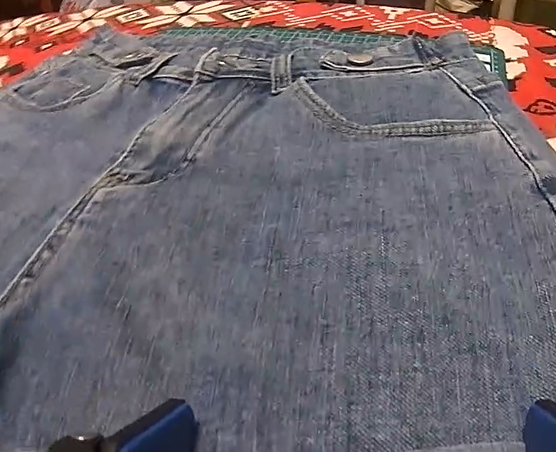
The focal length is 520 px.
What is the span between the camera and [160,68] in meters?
0.35

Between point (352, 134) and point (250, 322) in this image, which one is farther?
point (352, 134)

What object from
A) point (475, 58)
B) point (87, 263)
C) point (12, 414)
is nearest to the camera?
point (12, 414)

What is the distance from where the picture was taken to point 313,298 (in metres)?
0.18

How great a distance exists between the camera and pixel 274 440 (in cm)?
14.4

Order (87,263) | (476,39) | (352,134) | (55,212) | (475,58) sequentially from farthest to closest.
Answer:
(476,39) > (475,58) > (352,134) > (55,212) > (87,263)

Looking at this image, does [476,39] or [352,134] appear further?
[476,39]

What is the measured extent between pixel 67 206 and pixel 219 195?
78 millimetres

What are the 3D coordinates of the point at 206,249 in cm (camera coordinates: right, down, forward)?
(-2.9, 0.9, 20.7)

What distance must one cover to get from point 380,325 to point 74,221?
0.15m

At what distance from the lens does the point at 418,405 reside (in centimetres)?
14.7

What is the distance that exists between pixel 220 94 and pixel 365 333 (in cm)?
18.6

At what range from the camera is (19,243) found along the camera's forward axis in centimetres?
22.5

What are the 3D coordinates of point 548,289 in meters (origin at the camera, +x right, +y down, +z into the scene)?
(0.101, 0.023, 0.173)

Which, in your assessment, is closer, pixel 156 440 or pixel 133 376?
pixel 156 440

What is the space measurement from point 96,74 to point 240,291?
25.5cm

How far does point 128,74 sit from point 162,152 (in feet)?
0.39

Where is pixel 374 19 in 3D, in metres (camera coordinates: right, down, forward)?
(0.083, -0.191, 0.443)

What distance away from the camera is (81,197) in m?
0.24

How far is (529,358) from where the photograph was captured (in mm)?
153

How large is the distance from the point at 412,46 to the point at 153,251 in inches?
9.12

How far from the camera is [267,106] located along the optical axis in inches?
11.31

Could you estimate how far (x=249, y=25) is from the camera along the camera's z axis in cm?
44.9
